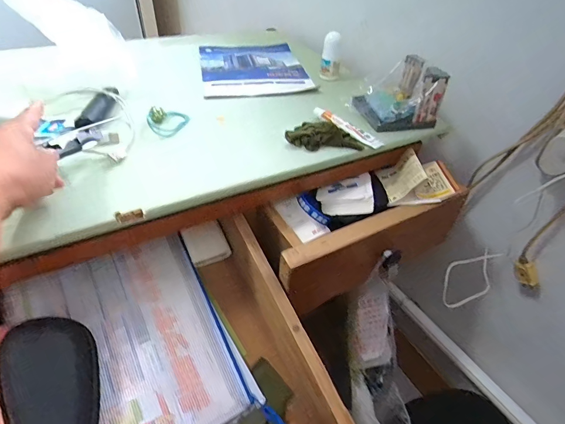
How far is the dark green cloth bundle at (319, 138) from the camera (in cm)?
47.9
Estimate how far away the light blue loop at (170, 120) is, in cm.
50.1
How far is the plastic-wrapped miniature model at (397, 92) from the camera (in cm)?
53.7
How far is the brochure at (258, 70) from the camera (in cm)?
70.8
